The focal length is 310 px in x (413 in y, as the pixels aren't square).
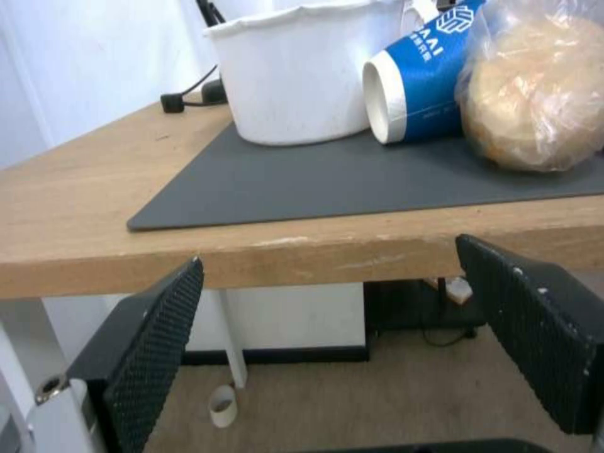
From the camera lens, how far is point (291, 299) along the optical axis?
1041 mm

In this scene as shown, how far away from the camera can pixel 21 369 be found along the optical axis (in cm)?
36.6

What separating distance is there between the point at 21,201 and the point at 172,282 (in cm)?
31.3

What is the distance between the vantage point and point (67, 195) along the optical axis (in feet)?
0.98

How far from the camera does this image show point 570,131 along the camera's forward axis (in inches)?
6.64

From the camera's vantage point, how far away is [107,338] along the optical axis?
7.9 cm

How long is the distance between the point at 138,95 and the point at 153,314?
87.4cm

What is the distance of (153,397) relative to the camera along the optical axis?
8.5 centimetres

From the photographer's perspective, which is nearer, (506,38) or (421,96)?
(506,38)

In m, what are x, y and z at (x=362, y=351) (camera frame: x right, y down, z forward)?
(0.214, 0.315, 1.078)

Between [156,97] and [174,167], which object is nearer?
[174,167]

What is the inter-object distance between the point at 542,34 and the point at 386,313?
3.427 ft

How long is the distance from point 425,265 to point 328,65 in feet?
0.54

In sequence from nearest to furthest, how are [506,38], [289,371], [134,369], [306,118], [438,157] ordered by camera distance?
[134,369] → [506,38] → [438,157] → [306,118] → [289,371]

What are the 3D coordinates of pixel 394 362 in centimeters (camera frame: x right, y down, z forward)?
(32.3, 34.2, 106.7)

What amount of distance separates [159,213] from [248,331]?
3.007 ft

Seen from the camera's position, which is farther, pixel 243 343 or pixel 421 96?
pixel 243 343

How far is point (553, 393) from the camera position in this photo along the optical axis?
77mm

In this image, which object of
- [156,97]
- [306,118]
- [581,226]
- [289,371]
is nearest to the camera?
[581,226]

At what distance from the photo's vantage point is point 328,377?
104.7 centimetres

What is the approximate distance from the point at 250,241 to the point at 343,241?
0.06 m

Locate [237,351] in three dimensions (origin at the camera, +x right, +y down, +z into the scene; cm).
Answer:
(-22.0, 31.1, 106.5)

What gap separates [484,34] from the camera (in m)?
0.20
